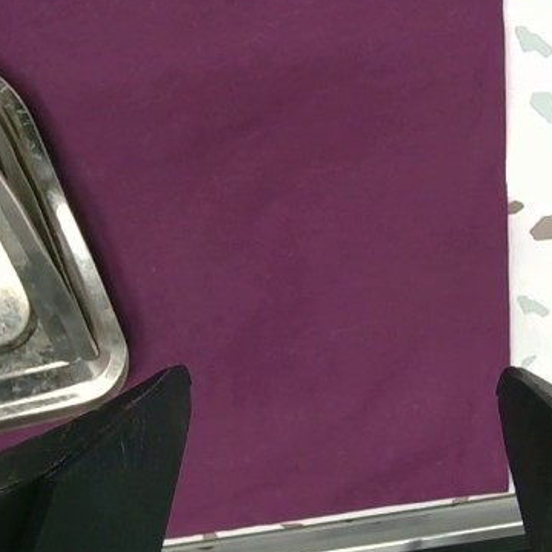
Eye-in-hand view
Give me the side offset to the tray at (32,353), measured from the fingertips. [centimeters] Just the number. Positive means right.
-14.6
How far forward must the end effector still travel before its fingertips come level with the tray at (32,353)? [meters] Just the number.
0.081
